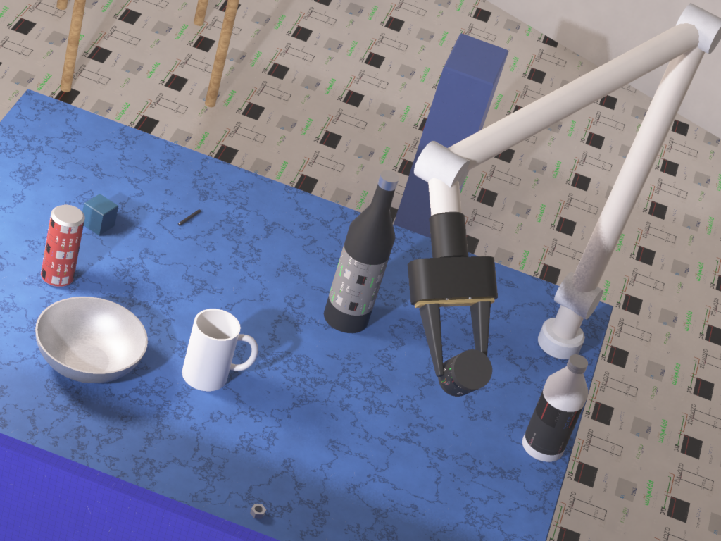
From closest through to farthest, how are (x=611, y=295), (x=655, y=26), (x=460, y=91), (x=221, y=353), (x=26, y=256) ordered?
1. (x=221, y=353)
2. (x=26, y=256)
3. (x=460, y=91)
4. (x=611, y=295)
5. (x=655, y=26)

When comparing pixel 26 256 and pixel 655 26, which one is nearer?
pixel 26 256

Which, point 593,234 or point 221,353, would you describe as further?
point 593,234

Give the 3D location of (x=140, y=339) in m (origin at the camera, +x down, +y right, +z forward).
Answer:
(0.107, -0.340, 2.922)

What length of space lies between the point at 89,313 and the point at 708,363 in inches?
83.99

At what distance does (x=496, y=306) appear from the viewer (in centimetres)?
325.9

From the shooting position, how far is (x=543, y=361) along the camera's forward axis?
10.417ft

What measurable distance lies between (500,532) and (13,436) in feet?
2.427

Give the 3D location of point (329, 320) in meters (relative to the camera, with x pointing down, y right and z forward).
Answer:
(0.083, -0.050, 3.113)

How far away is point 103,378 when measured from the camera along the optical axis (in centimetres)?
283.5

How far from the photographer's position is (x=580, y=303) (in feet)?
10.224

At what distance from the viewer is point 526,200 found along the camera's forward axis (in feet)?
16.388

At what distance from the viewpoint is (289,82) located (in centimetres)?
515.4

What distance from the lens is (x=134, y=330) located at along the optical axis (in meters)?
2.936

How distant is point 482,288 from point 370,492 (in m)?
0.386

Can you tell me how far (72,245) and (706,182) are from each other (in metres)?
2.697

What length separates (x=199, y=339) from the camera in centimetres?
287.4

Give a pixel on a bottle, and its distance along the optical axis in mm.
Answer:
(557, 411), 2923 mm
